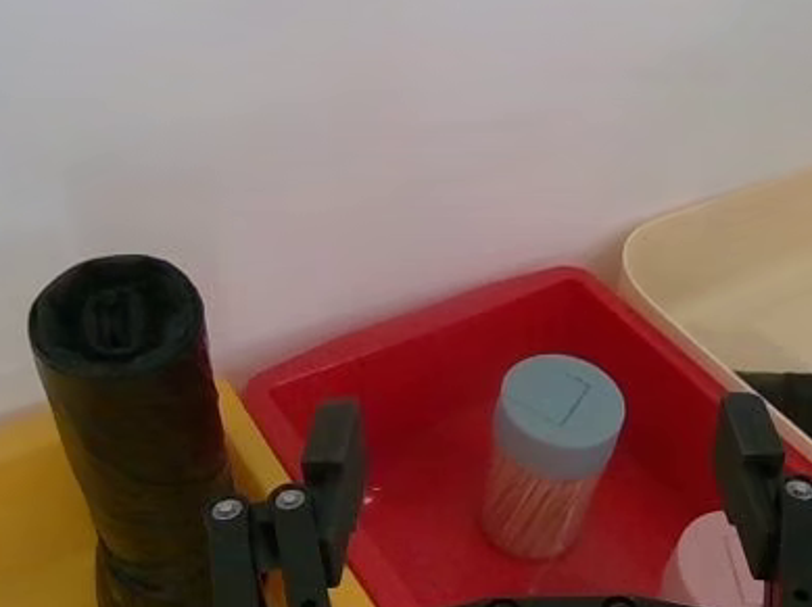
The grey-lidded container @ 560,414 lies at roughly 322 millimetres from the camera.
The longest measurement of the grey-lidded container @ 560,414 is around 91 millimetres.
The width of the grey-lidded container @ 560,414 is 44 millimetres.
